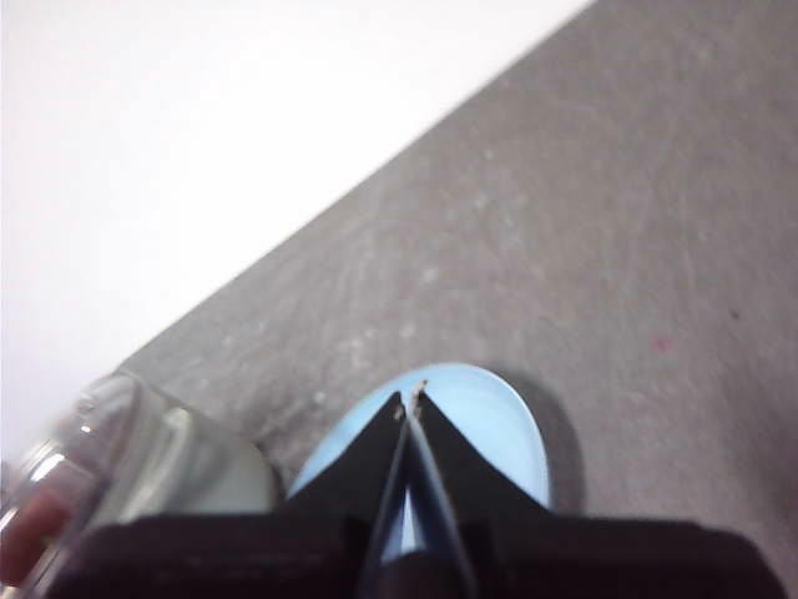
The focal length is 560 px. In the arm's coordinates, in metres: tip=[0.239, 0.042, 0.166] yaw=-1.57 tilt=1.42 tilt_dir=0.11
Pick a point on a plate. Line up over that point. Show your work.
Plate: pixel (499, 426)
Where the gripper would land: below the picture
Gap right in the picture ≈ -0.042 m
Gap up in the picture ≈ 0.137 m
Picture right, in the arm's axes = (cos(yaw), sin(yaw)) = (cos(-1.57), sin(-1.57)) = (0.001, -1.000)
Picture up, in the arm's axes = (-sin(yaw), cos(yaw)) = (1.000, 0.001)
Move = gap right · picture right + gap up · picture up = -0.042 · (0.001, -1.000) + 0.137 · (1.000, 0.001) = (0.137, 0.042) m
Goal = tip + move = (0.239, 0.042) + (0.137, 0.042) = (0.376, 0.084) m
Distance to move = √(0.137² + 0.042²) = 0.143 m
Lined up before the move (within 0.02 m)? 0.143 ≥ 0.02, so no
